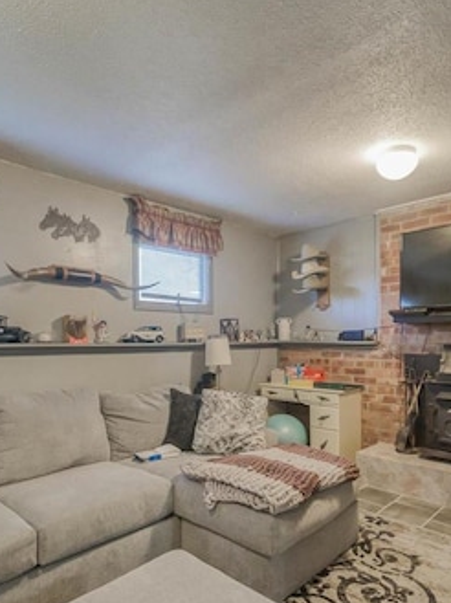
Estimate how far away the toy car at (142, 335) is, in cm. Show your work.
Endpoints: (120, 338), (166, 338)
Physical span ≈ 37.1 cm
Span in pixels = 166 - 120 = 46 px
Focal length ≈ 410 px
Depth = focal length * physical span / span in pixels = 410 * 37.1 / 46 = 330.7 cm
